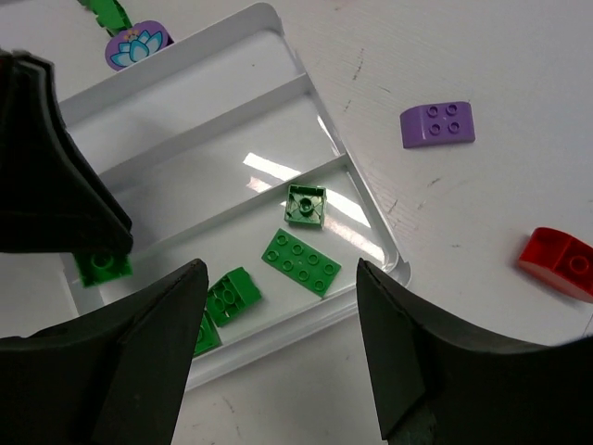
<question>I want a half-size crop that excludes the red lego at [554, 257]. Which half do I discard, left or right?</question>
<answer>right</answer>
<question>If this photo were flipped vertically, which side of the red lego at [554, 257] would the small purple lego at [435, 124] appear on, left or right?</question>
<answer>left</answer>
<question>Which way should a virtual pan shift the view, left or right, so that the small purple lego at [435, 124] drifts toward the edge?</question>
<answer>left</answer>
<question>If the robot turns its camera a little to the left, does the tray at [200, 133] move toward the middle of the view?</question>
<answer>yes</answer>
